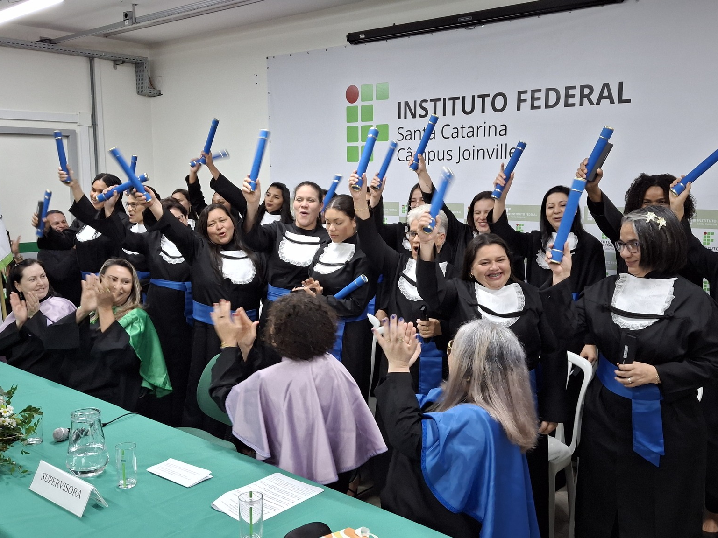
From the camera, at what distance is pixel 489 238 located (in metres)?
2.50

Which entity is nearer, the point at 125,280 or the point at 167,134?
the point at 125,280

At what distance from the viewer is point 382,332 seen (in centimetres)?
179

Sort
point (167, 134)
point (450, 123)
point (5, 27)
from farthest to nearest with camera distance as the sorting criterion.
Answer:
1. point (167, 134)
2. point (5, 27)
3. point (450, 123)

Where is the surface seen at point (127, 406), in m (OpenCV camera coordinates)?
(-0.99, 0.59, 2.77)

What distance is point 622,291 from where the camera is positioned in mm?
2209

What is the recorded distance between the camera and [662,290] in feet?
6.98

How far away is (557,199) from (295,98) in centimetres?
257

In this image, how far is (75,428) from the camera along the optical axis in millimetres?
1692

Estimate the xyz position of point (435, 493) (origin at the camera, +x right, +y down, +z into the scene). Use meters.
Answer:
(0.19, 0.57, 1.66)

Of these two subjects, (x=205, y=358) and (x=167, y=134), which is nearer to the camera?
(x=205, y=358)

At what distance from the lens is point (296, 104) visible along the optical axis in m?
5.23

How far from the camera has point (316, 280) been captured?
317 cm

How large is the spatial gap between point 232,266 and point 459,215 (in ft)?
5.71

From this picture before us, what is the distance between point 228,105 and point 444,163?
7.48 feet

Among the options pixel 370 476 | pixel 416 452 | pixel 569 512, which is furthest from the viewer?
pixel 370 476

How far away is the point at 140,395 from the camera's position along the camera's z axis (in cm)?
285

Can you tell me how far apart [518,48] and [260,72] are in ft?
7.62

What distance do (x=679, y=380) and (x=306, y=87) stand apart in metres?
3.84

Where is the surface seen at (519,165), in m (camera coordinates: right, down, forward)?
(1.01, -0.65, 4.11)

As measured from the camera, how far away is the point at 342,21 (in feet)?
16.1

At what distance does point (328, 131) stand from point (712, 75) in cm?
264

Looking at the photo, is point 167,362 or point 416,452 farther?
point 167,362
